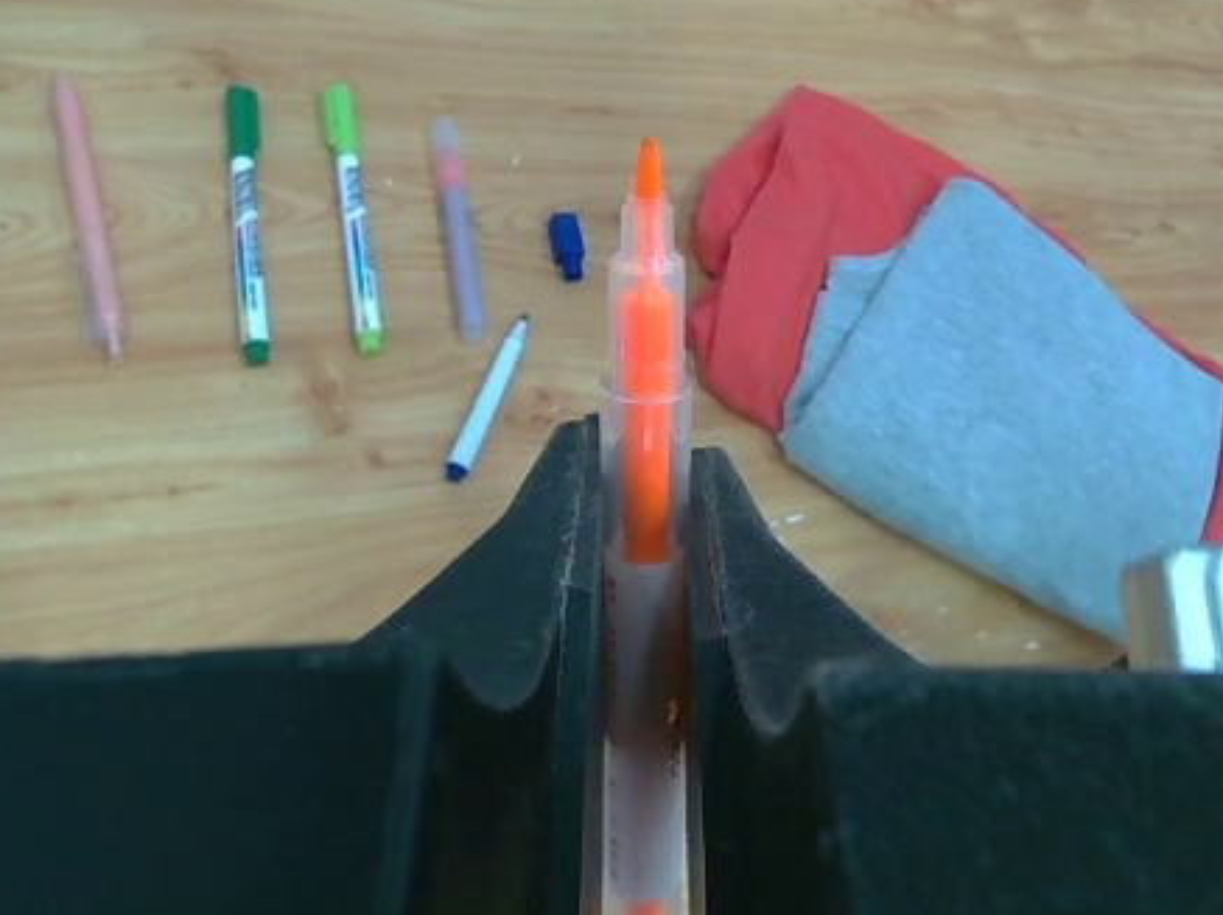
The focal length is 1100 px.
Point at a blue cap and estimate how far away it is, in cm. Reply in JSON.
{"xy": [566, 233], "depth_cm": 51.7}
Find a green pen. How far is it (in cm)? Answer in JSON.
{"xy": [242, 104], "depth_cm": 49.3}
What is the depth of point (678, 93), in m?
0.601
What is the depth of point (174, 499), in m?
0.410
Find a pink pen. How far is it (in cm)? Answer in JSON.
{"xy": [107, 328], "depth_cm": 42.7}
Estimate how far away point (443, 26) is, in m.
0.569
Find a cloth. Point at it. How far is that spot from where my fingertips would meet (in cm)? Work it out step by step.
Where the fingertips would meet: at (649, 462), depth ≈ 14.9 cm
Cloth: at (983, 398), depth ≈ 51.3 cm
Forward = object depth - fingertip depth = 51.3 - 14.9 = 36.4 cm
Right of the fingertips ≈ 15.5 cm
Down from the fingertips ≈ 1.5 cm
Total distance = √(forward² + right² + down²) = √(36.4² + 15.5² + 1.5²) = 39.6 cm
